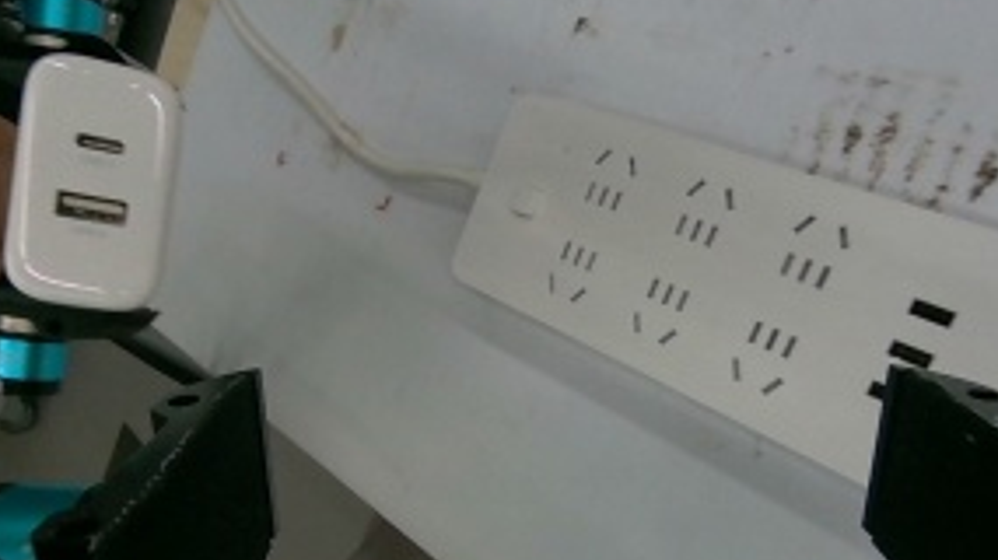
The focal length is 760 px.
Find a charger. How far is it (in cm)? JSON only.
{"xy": [89, 183], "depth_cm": 14.5}
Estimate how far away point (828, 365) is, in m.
0.25
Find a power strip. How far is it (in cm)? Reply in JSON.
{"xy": [765, 313], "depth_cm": 26.1}
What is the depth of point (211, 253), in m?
0.50
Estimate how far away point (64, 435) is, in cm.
200.0
